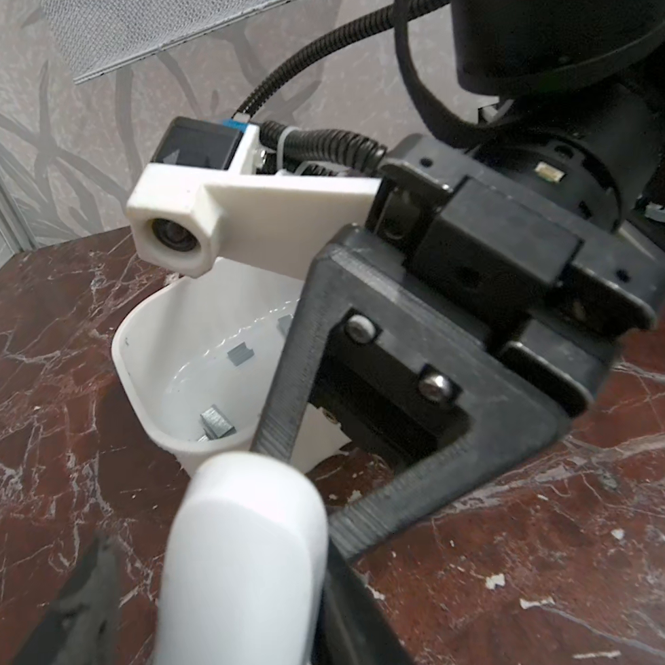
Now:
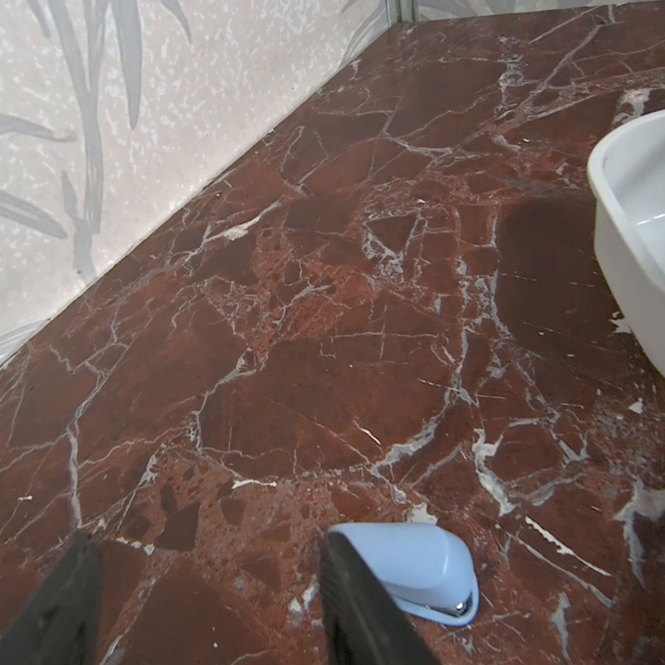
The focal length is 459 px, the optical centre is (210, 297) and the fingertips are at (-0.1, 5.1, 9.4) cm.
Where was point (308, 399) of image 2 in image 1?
out of view
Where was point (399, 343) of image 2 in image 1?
[20, 571]
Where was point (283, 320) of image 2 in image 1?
out of view
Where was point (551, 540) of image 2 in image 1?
out of view
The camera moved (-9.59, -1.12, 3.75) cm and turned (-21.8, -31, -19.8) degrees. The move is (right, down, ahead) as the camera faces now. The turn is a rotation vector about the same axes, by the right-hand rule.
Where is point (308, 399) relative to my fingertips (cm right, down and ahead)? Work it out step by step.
Same point in image 1: out of view, so can't triangulate
Estimated depth ≈ 29.6 cm
Right of the camera ≈ 6.4 cm
Down from the camera ≈ 6.1 cm
Offset = (right, down, depth) - fingertips = (6.4, 6.1, 29.6) - (-0.1, 5.1, 9.4) = (6.5, 1.0, 20.2) cm
Between the fingers? no
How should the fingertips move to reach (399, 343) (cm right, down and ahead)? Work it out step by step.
Same point in image 1: (20, 571)
Lens distortion: small
Without the rotation = (20, 571) rotated by (21.8, 31, 19.8) degrees = (245, 332)
Disparity in x = 245 - 399 = -154 px
Pixels from centre = 245 - 210 = 35 px
Depth = (focal length * move right - pixels from centre * move ahead) / disparity = (459 * (-9.59) - 35 * 3.75) / (-154) = (-4401.81 - 131.25) / (-154) = -4533.06 / (-154) = 29.4 cm
Right of the camera ≈ 12.2 cm
Down from the camera ≈ 2.7 cm
Offset = (right, down, depth) - fingertips = (12.2, 2.7, 29.4) - (-0.1, 5.1, 9.4) = (12.3, -2.4, 20.0) cm
Between the fingers? no
